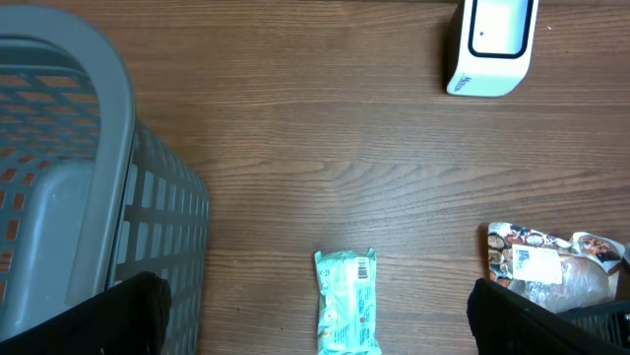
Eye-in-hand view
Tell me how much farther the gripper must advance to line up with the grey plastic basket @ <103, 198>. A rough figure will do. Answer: Approximately 0.06 m.
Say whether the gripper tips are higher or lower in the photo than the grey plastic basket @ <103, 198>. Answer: In the photo, the gripper tips appear lower than the grey plastic basket @ <103, 198>.
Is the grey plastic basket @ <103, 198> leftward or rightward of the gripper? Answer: Left, judging by the image.
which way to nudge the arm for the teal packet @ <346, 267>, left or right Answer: The teal packet @ <346, 267>? right.
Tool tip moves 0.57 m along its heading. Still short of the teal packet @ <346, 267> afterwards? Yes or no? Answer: No
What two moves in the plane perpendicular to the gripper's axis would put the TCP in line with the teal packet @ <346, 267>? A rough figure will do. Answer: Go 0.04 m to the right and 0.20 m down.
